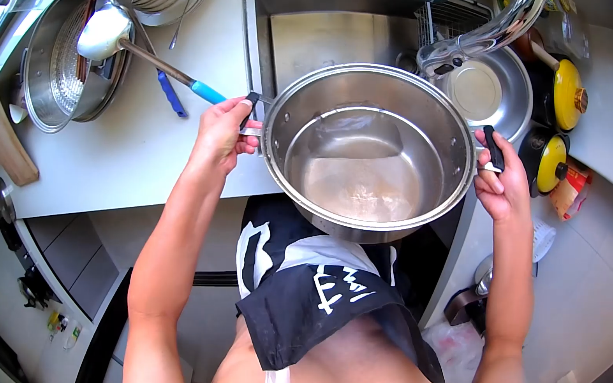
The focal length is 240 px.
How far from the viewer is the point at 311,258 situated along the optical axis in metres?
0.41

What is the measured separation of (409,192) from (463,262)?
63.8 centimetres

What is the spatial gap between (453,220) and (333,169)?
697 millimetres

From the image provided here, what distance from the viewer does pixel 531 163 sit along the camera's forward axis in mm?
468

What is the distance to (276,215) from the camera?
0.55m

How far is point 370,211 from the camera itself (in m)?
0.42

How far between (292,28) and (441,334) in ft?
4.45

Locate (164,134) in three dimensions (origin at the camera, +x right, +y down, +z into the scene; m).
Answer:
(-0.321, -0.130, 0.465)

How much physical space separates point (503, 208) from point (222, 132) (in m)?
0.39

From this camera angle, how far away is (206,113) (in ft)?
0.97

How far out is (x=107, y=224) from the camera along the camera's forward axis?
1.24 m

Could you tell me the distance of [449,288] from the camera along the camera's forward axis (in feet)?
2.72

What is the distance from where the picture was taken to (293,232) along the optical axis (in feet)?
1.61

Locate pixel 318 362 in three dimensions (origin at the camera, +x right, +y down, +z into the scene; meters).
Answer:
(0.012, 0.185, 0.211)

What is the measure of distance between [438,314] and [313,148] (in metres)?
0.99

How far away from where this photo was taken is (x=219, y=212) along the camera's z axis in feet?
5.13

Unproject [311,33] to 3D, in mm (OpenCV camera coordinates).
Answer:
(13, -462, 593)

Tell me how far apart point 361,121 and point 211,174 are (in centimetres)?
31.1
